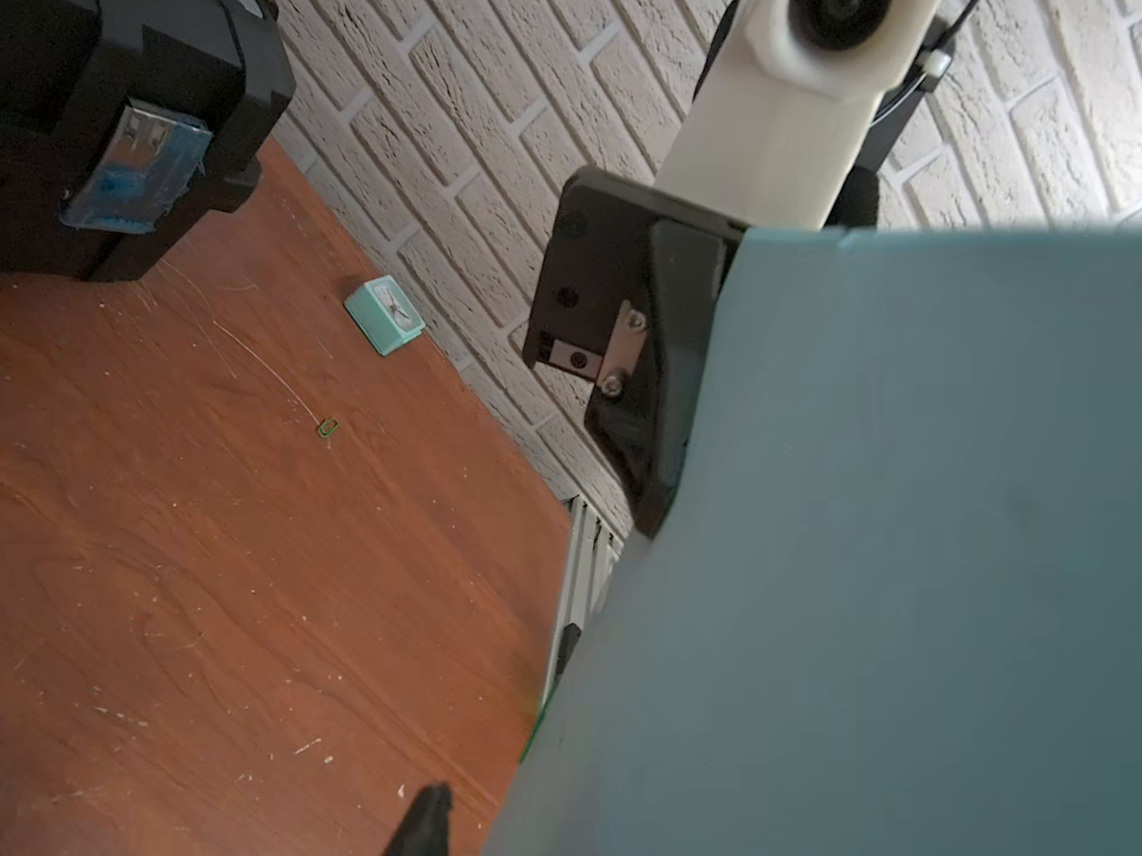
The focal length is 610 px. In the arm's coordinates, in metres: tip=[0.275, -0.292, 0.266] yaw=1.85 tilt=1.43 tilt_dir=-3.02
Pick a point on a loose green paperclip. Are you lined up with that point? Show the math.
Loose green paperclip: pixel (327, 428)
Spot straight below the gripper: below the image
Gap right in the image ~ 0.028 m
Gap up in the image ~ 0.340 m
Image right, in the arm's axes = (cos(yaw), sin(yaw)) = (cos(1.85), sin(1.85)) = (-0.276, 0.961)
Image up, in the arm's axes = (-sin(yaw), cos(yaw)) = (-0.961, -0.276)
Move = gap right * image right + gap up * image up = 0.028 * (-0.276, 0.961) + 0.340 * (-0.961, -0.276) = (-0.334, -0.067) m
Goal = tip + move = (0.275, -0.292) + (-0.334, -0.067) = (-0.059, -0.359) m
Distance to move = sqrt((-0.334)**2 + (-0.067)**2) = 0.341 m
Lined up (within 0.02 m)? 0.341 >= 0.02, so no
